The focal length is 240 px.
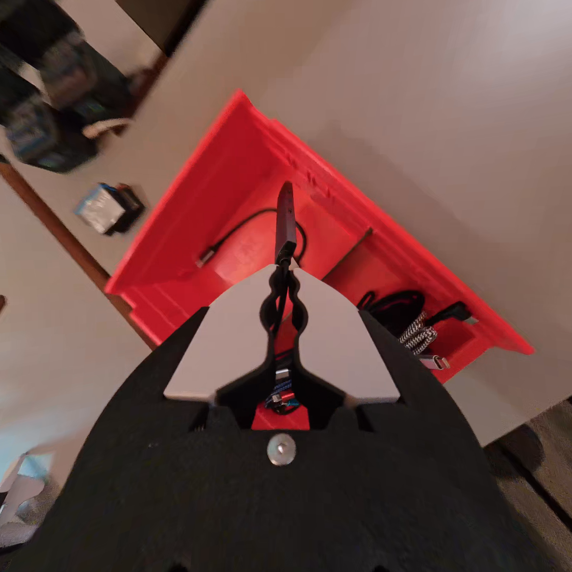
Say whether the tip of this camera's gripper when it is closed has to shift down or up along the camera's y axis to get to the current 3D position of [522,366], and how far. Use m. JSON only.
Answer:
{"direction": "down", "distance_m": 0.095}

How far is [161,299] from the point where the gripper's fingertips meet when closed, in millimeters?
181

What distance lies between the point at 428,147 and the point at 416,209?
2.45 inches

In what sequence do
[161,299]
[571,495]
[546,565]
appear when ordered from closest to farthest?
[546,565] < [161,299] < [571,495]

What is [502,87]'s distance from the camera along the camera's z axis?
0.229m

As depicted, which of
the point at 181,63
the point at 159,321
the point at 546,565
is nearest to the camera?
the point at 546,565

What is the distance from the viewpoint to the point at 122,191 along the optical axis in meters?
0.312

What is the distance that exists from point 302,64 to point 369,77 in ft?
0.245

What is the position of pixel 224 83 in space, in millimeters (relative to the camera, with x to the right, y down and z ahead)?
(-73, -239, 283)

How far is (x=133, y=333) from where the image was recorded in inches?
13.76

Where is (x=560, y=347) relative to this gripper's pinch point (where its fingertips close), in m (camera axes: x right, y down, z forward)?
(0.282, 0.072, 0.101)

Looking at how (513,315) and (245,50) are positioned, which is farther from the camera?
(245,50)

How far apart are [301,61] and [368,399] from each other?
34.0cm

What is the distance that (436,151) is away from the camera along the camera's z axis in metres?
0.247

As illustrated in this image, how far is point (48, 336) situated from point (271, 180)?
0.431 metres

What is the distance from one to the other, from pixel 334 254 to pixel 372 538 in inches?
9.93

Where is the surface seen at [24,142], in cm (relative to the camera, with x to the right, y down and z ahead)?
(-31.2, -17.1, 28.7)

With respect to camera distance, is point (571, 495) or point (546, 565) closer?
point (546, 565)

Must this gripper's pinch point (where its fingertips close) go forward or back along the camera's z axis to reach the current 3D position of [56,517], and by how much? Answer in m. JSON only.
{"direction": "back", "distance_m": 0.100}

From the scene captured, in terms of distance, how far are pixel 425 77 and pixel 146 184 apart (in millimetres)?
345

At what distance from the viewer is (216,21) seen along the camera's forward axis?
276mm

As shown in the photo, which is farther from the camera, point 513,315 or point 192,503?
point 513,315

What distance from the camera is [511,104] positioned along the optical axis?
229 mm

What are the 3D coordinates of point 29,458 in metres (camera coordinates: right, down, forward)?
(-0.459, 0.310, 0.431)

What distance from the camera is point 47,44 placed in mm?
261

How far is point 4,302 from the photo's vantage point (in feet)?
1.302

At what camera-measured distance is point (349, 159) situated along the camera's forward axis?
266 millimetres
